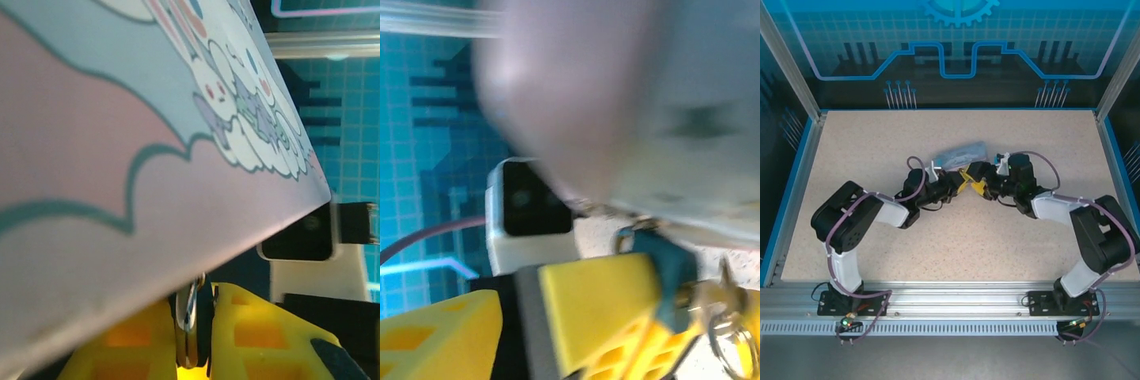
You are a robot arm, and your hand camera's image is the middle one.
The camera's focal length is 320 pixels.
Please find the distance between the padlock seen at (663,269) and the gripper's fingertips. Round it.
2 centimeters
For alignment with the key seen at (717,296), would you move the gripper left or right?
Right
